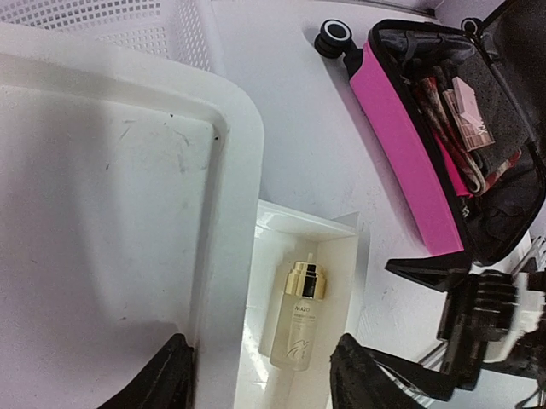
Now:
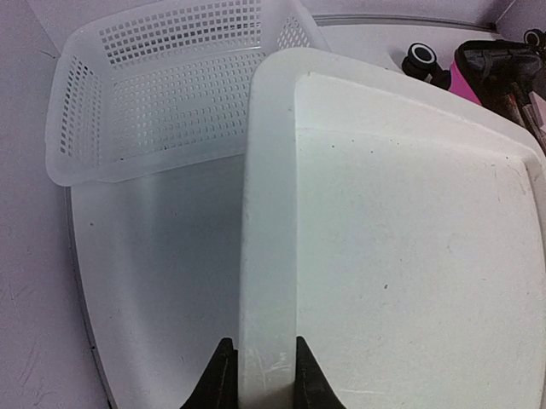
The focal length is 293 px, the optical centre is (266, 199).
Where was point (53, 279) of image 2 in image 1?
out of view
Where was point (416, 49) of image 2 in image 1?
[330, 26]
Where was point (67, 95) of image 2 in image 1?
out of view
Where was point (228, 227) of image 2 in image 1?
hidden
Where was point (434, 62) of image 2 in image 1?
[349, 40]
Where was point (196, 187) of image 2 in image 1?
hidden
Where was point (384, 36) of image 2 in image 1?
[301, 11]
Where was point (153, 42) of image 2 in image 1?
[52, 18]
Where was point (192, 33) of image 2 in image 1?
[90, 8]
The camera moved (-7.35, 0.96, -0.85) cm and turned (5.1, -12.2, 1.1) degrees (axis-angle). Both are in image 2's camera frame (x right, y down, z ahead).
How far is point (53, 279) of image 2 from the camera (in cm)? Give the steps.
Match in image 1: out of view, so can't triangulate
Depth ≈ 27.2 cm
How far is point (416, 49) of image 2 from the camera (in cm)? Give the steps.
Match in image 1: (330, 26)
Lens distortion: too large to triangulate
Depth ≈ 41.7 cm
